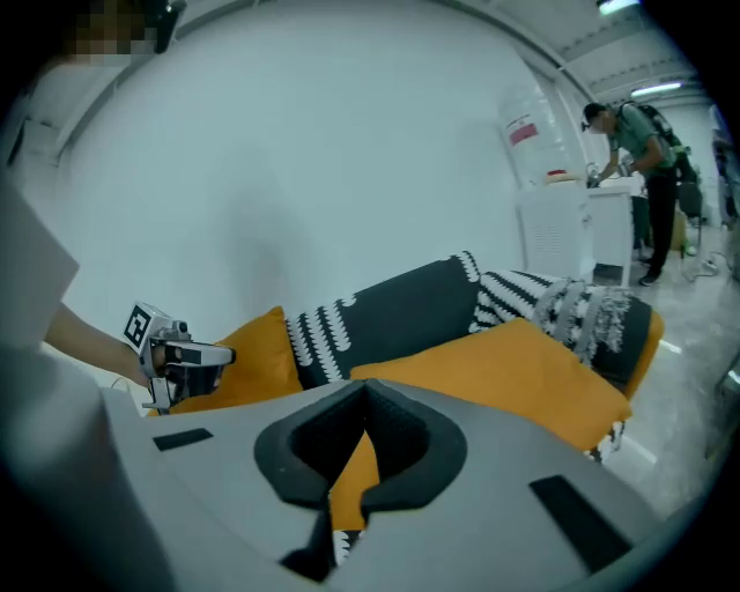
Where along the depth axis is the surface at (461, 308), counting from the camera in centimetres? No need to be exact. Leave out the unit.
59

What's the spatial distance between the surface at (490, 320) and the surface at (219, 194) in centimetres? No need to be exact. Leave out the unit.
107

What is the distance between the camera and the surface at (324, 295) in centimetres? No need to be exact. Leave out the unit.
60

Say the depth of the surface at (227, 230). Use centimetres. No need to be exact. Leave out the unit.
48

Find the distance between the surface at (490, 320) and the camera. Use centimetres. No need to be exact. Leave out the unit.
57

